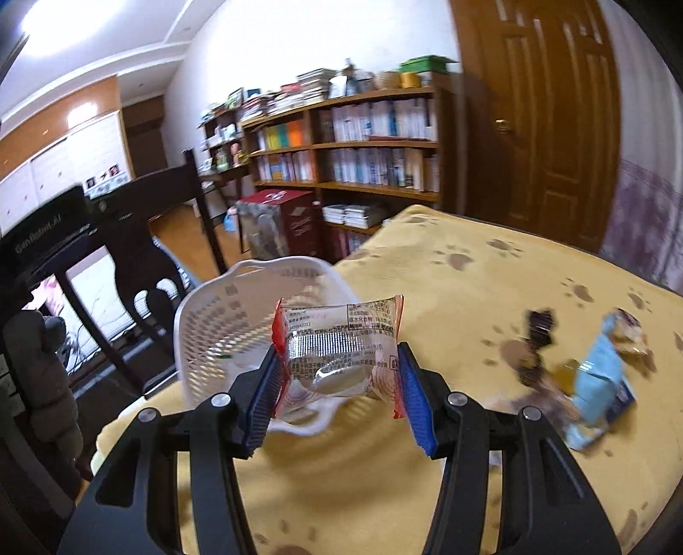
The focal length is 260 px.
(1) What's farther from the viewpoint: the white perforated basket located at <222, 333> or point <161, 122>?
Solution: Point <161, 122> is farther.
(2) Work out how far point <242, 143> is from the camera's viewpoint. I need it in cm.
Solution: The depth is 204.6 centimetres.
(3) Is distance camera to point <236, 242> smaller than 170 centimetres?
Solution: no
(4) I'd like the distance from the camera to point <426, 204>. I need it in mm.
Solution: Close to 1345 millimetres.
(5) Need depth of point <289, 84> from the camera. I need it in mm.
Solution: It's about 1329 millimetres away.
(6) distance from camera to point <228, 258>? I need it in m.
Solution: Estimated at 2.227 metres.
